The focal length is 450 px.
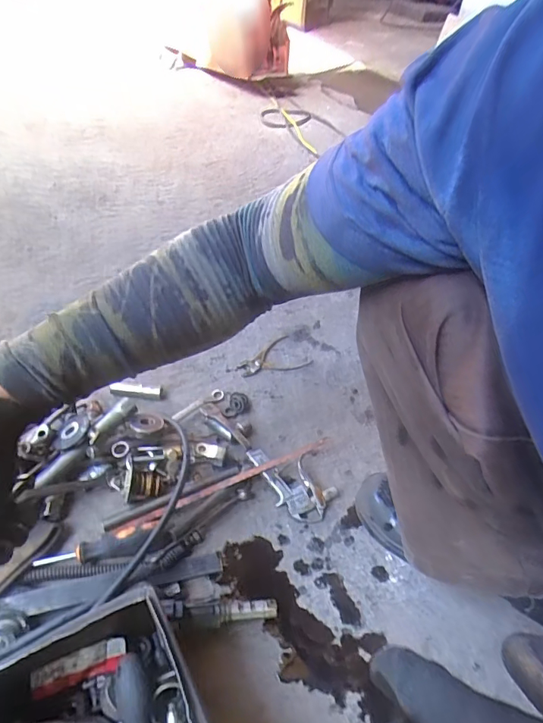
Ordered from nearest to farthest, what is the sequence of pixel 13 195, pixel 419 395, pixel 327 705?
pixel 419 395 → pixel 327 705 → pixel 13 195

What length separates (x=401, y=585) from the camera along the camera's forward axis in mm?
528

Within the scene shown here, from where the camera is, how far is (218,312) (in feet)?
1.121

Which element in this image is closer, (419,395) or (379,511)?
(419,395)

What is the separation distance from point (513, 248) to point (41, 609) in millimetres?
527

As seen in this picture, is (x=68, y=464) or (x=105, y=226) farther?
(x=105, y=226)

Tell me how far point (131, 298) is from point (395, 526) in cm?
40.4

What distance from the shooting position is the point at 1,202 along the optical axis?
109.2cm

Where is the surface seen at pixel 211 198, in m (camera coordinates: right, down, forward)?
(-0.166, -0.449, 1.229)

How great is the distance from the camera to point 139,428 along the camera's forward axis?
0.593 meters

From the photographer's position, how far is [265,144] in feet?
4.709

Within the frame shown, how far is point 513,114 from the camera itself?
182mm

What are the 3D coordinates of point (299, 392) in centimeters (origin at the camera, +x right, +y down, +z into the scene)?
(4.5, 5.0, 73.3)

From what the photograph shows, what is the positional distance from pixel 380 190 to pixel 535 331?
4.15 inches

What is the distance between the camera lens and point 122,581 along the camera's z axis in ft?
1.538

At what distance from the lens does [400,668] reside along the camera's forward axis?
0.194m

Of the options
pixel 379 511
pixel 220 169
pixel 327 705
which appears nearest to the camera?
pixel 327 705

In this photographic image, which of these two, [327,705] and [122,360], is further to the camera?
[327,705]

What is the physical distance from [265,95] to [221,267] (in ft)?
5.674

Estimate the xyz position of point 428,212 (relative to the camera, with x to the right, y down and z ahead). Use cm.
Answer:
(7.8, -7.4, 22.4)

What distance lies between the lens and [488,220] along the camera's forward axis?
0.658ft

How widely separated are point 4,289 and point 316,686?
2.771 feet

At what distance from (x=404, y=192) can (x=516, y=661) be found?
219 millimetres
